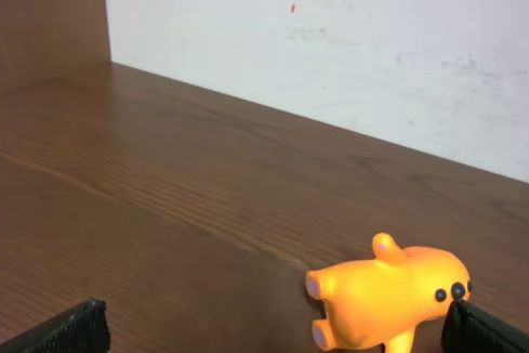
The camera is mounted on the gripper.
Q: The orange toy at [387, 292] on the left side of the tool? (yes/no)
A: no
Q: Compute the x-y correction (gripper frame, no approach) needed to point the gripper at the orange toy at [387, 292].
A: Shift 82 mm right and 97 mm down.
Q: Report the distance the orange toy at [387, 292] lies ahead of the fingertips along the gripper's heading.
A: 120 mm more.
